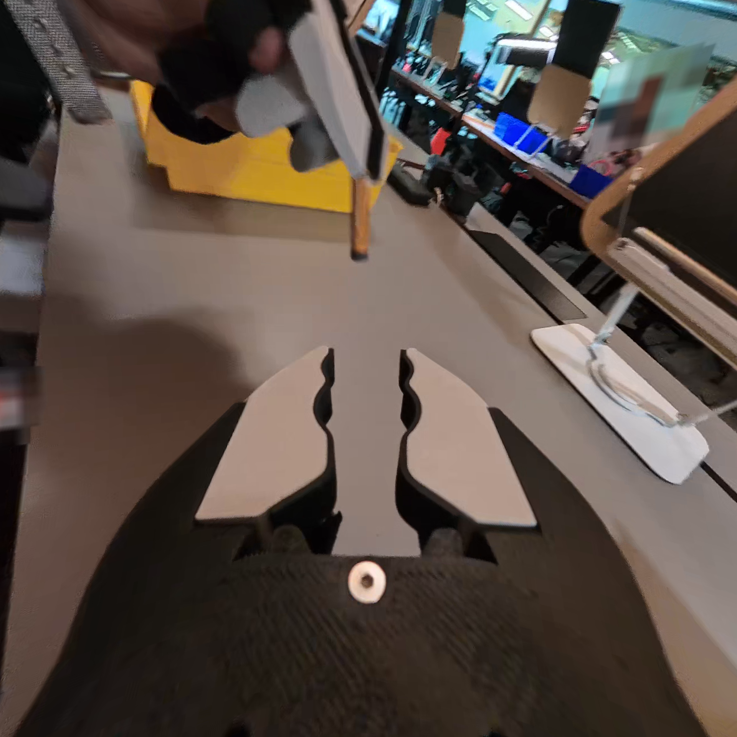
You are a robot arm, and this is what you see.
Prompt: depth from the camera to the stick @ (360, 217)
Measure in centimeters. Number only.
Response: 15.4

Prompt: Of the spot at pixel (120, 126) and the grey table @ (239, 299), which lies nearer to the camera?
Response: grey table @ (239, 299)

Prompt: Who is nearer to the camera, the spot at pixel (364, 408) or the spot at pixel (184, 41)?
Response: spot at pixel (184, 41)

